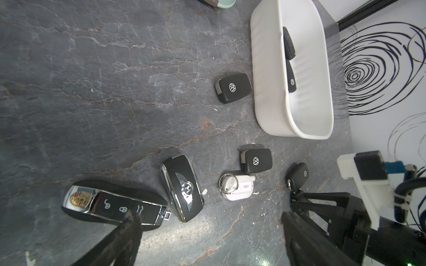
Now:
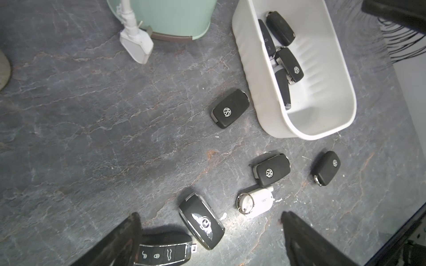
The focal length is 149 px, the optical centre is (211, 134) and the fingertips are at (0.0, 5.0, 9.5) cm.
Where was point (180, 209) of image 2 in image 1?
[163, 165]
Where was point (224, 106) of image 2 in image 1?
[231, 81]
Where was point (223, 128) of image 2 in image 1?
[224, 103]
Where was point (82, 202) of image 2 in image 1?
[34, 115]
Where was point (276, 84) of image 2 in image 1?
[285, 76]
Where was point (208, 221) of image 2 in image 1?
[191, 188]
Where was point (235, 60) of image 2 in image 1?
[246, 49]
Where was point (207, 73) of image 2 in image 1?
[220, 46]
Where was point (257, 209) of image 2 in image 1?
[237, 194]
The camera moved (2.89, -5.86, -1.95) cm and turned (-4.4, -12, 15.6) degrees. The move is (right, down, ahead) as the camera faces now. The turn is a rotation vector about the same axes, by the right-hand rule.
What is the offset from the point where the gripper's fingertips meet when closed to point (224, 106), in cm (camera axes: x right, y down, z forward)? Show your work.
In image 1: (231, 81)
Lens distortion: small
With the camera's turn undone = (231, 81) rotated by (4.4, 12, -15.6) degrees = (247, 57)
Shift in y = 57 − 106 = -49 px
Pixels from centre = 57 − 134 = -77 px
Depth = (focal length × move down − pixels from centre × move ahead) / shift = (149 × (-5.86) − (-77) × (-1.95)) / (-49) = (-873.14 − 150.15) / (-49) = -1023.29 / (-49) = 20.9 cm
Right of the camera ≈ 1.9 cm
Down from the camera ≈ -3.7 cm
Offset = (right, down, depth) − fingertips = (1.9, -3.7, 20.9) − (0.0, 5.0, 9.5) = (1.9, -8.7, 11.4) cm
Is that point where the fingertips would close? no
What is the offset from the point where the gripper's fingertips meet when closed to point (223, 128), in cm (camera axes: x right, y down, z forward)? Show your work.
In image 1: (224, 103)
Lens distortion: small
With the camera's turn undone = (224, 103) rotated by (4.4, 12, -15.6) degrees = (246, 83)
Shift in y = 83 − 128 = -45 px
Pixels from centre = 83 − 134 = -51 px
Depth = (focal length × move down − pixels from centre × move ahead) / shift = (149 × (-5.86) − (-51) × (-1.95)) / (-45) = (-873.14 − 99.45) / (-45) = -972.59 / (-45) = 21.6 cm
Right of the camera = (x − centre x) × depth / focal length = (223 − 211) × 21.6 / 149 = 1.7 cm
Down from the camera = (y − centre y) × depth / focal length = (128 − 134) × 21.6 / 149 = -0.9 cm
Offset = (right, down, depth) − fingertips = (1.7, -0.9, 21.6) − (0.0, 5.0, 9.5) = (1.7, -5.9, 12.1) cm
Is that point where the fingertips would close? no
